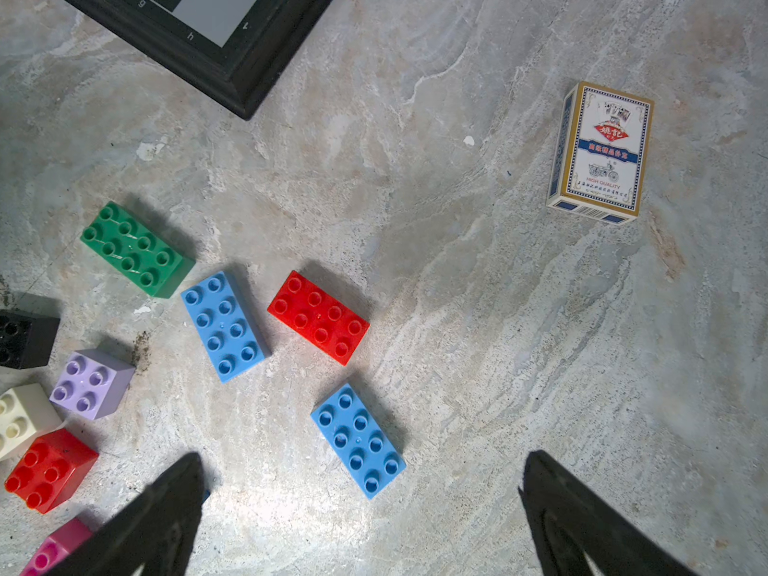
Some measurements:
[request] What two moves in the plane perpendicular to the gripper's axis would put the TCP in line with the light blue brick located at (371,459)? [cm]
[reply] 0.6cm to the right / 9.6cm down
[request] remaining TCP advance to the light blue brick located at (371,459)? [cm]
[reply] 7.5cm
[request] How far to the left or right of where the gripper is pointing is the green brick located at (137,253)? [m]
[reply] 0.150m to the left
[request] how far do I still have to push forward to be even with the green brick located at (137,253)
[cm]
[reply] 13.8cm
